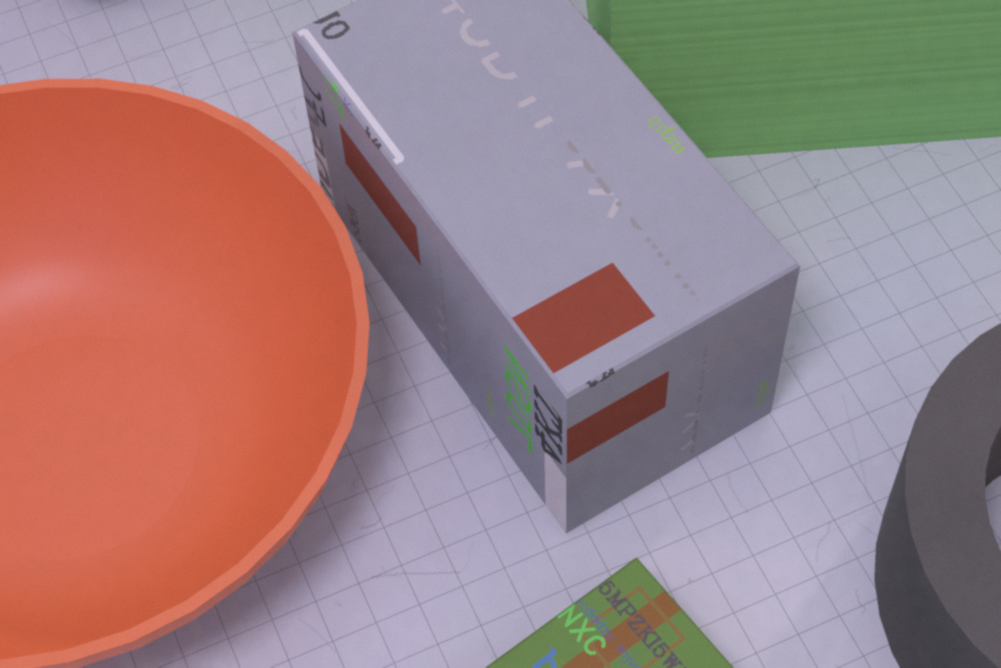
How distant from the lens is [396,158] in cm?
44.5

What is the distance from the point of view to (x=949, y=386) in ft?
1.429

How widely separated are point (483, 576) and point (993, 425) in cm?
13.0

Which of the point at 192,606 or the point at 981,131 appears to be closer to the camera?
the point at 192,606

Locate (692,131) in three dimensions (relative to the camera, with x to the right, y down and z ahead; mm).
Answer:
(54, -57, 520)

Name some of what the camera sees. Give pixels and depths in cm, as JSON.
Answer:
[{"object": "box", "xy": [549, 236], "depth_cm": 43.2}]

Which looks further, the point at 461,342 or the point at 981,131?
the point at 981,131

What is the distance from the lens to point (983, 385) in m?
0.435

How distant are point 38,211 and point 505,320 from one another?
0.496 feet

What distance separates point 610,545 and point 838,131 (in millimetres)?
141

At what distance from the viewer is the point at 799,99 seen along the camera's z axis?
511mm

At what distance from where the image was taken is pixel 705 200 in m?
0.437

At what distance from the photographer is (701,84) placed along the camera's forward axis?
0.502 meters

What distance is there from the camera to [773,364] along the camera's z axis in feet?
1.519

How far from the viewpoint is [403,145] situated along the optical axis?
1.468 feet

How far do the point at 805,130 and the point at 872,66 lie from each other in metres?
0.031

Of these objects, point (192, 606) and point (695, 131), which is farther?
point (695, 131)

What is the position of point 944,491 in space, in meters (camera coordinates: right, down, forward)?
(0.101, 0.036, 0.421)
